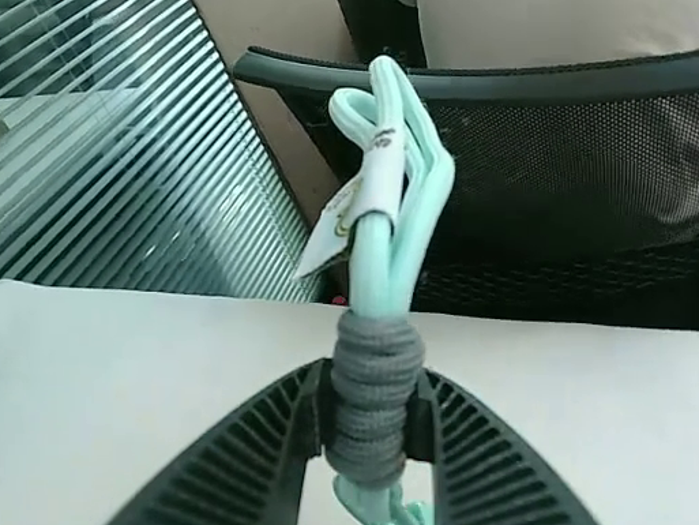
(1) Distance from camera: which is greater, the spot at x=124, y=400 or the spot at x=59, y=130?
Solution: spot at x=59, y=130
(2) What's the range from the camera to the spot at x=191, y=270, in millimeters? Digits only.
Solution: 1122
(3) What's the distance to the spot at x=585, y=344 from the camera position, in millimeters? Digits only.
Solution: 477
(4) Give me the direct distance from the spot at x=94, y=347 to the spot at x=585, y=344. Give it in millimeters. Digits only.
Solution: 462
